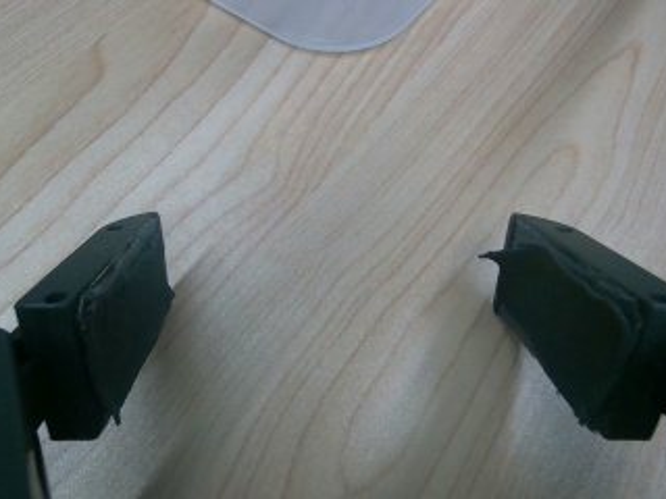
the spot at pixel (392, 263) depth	108 mm
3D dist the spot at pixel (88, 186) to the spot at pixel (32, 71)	47 mm
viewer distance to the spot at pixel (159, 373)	92 mm
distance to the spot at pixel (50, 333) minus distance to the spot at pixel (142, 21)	-76 mm
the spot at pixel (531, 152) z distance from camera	125 mm
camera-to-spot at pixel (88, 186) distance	110 mm
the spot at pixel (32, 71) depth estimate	124 mm
